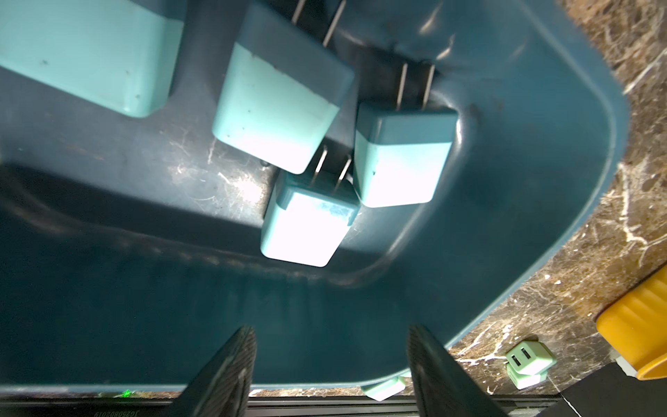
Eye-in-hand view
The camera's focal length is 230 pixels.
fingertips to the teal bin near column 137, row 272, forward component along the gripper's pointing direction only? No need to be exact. 3 cm.
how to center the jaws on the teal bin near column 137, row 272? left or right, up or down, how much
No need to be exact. Left: 10 cm and up: 0 cm.
